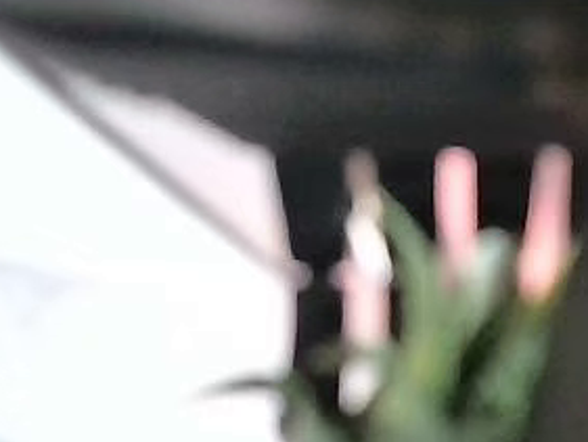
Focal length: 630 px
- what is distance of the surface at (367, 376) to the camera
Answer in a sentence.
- The surface at (367, 376) lies at roughly 4.0 inches from the camera.
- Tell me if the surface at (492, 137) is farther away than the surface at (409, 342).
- No
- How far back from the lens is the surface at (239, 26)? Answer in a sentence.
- The image puts the surface at (239, 26) at a depth of 2.3 inches.
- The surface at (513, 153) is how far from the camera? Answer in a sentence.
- In camera coordinates, the surface at (513, 153) has a depth of 2.9 inches.
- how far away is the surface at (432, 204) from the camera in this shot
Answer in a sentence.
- The distance between the lens and the surface at (432, 204) is 3.5 inches.
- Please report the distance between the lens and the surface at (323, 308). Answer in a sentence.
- The image puts the surface at (323, 308) at a depth of 4.2 inches.
